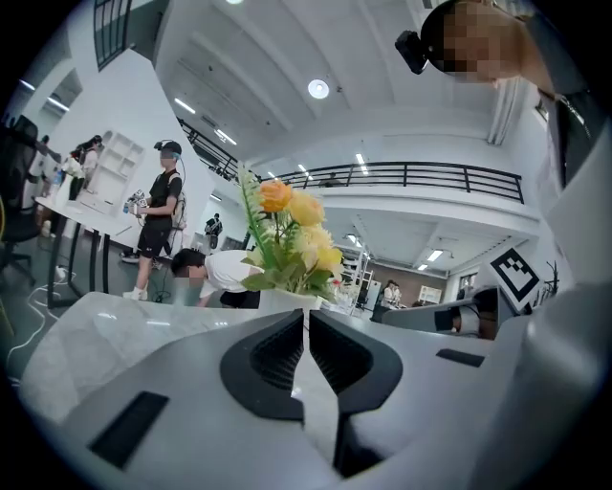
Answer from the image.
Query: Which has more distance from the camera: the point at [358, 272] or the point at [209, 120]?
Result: The point at [209, 120]
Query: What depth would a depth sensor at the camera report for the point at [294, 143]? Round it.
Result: ~5.2 m
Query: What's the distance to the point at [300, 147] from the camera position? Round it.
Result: ~4.9 m
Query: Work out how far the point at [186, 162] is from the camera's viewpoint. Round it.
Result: ~2.3 m
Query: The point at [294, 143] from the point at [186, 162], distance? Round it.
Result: ~4.2 m
